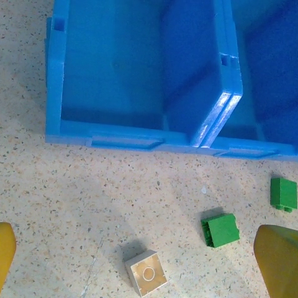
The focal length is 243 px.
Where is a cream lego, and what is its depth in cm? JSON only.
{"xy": [145, 273], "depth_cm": 23.8}
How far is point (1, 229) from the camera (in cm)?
8.5
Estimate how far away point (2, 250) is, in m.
0.086
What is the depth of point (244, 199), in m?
0.323
